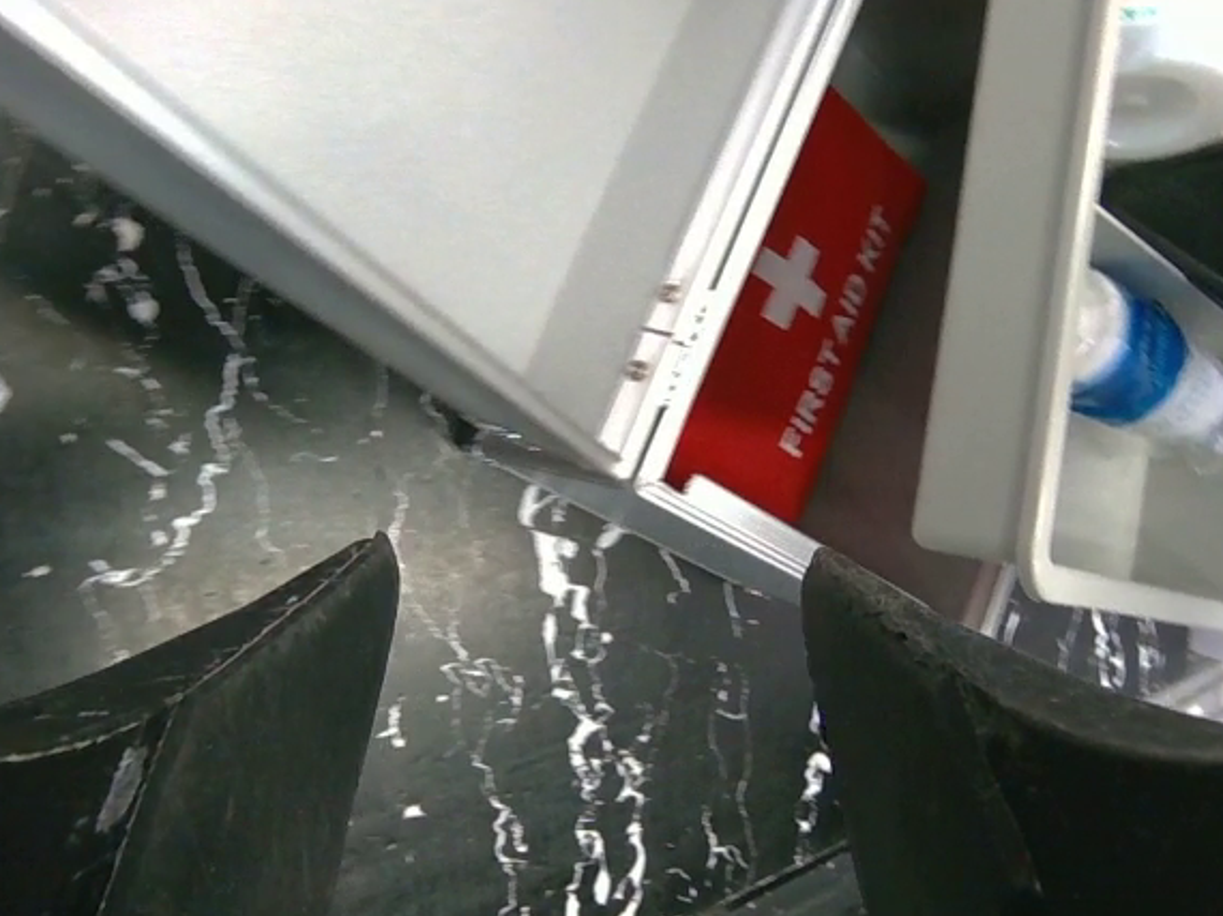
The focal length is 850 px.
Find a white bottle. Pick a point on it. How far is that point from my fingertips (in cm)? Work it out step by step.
Where the fingertips would meet: pixel (594, 565), depth ≈ 14.9 cm
White bottle: pixel (1146, 382), depth ≈ 21.3 cm
Ahead = object depth − fingertip depth = 21.3 − 14.9 = 6.4 cm
Right of the fingertips ≈ 14.1 cm
Down from the fingertips ≈ -3.8 cm
Total distance = √(ahead² + right² + down²) = √(6.4² + 14.1² + (-3.8)²) = 15.9 cm
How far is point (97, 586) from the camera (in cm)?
24.9
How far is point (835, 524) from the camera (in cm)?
35.1
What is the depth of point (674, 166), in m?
0.220
